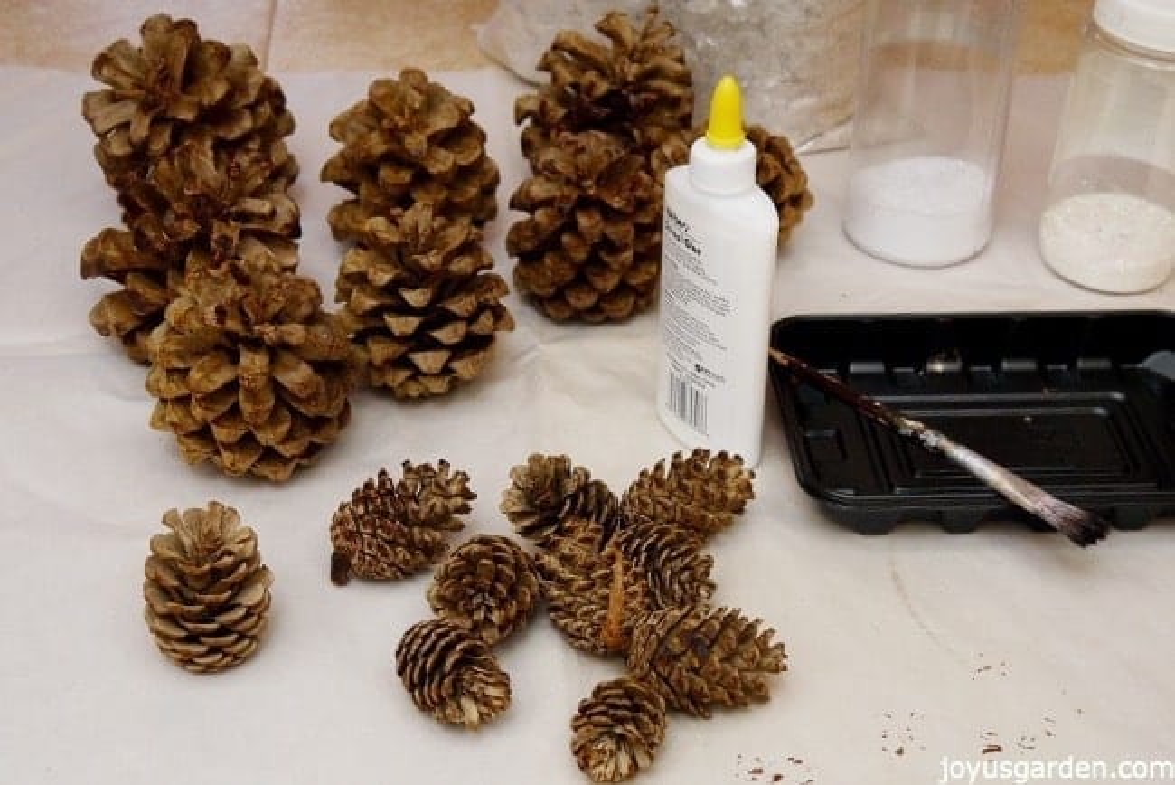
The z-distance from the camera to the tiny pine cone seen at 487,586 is 102.7 centimeters.
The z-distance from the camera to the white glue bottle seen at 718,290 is 107.4 centimeters.
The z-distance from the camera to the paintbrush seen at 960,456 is 108.7 centimeters.
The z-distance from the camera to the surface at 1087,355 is 118.5 centimeters.
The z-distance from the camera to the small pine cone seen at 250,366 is 106.4 centimeters.
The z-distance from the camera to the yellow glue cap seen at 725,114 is 104.0 centimeters.
